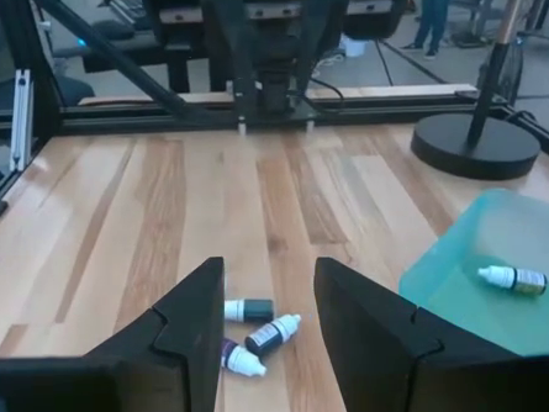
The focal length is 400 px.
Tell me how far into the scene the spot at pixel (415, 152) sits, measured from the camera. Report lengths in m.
Somewhere near 0.575 meters.
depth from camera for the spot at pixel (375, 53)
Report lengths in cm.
Depth: 398.1 centimeters.
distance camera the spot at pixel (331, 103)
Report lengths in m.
Its depth is about 0.686 meters.
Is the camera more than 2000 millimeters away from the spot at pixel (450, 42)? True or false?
true
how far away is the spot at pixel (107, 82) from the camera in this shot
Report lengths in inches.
It's roughly 35.2 inches from the lens.
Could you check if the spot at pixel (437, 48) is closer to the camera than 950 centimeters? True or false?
true
